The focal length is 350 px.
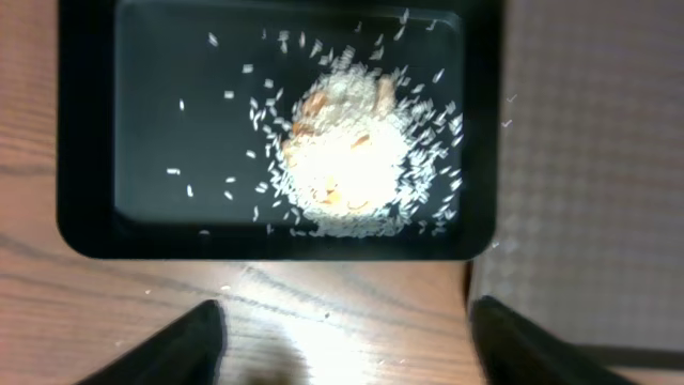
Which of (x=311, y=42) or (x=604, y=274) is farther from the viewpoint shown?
(x=604, y=274)

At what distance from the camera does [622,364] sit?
28.4 centimetres

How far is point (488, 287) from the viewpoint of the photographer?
269 millimetres

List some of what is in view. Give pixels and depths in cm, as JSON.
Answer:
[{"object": "black tray", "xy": [87, 128], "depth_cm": 21.6}, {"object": "wooden table", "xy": [64, 311], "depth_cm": 24.1}, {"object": "rice scraps", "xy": [347, 160], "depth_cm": 24.0}]

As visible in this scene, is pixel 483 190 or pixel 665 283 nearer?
pixel 483 190

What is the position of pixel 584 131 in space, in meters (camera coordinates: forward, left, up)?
(0.273, -0.190, 0.050)

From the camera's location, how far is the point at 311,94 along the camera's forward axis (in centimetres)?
24.8

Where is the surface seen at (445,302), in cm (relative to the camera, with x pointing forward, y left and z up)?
(27.0, -7.8, -8.5)

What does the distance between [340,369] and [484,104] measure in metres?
0.223

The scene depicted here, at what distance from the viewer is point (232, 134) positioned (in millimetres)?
245

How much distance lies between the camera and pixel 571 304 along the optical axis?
0.278 m

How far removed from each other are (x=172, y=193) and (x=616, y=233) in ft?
1.134

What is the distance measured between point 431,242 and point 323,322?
101mm

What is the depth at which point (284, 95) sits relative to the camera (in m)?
0.248

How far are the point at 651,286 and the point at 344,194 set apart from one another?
268 mm

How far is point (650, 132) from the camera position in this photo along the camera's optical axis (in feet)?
0.917

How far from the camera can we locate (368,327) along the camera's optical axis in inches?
10.41
